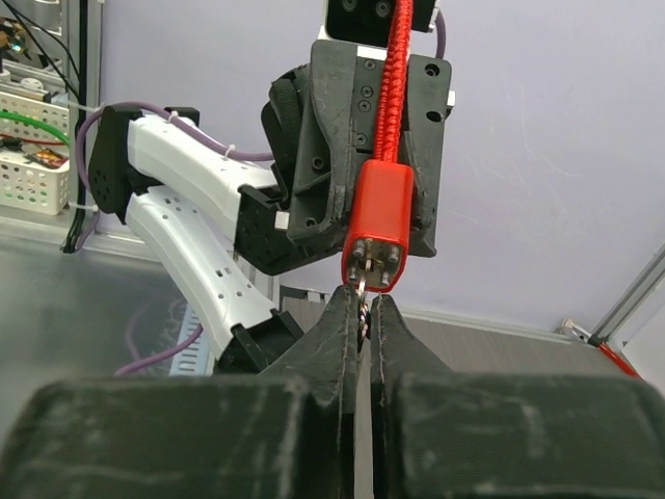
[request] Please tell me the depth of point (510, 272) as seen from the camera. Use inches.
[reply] 32.8
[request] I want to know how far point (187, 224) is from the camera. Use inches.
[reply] 19.0
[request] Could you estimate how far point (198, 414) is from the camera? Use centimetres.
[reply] 3.4
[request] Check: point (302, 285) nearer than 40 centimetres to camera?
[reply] no
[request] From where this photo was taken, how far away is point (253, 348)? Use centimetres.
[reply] 42.0
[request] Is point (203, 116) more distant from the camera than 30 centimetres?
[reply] yes
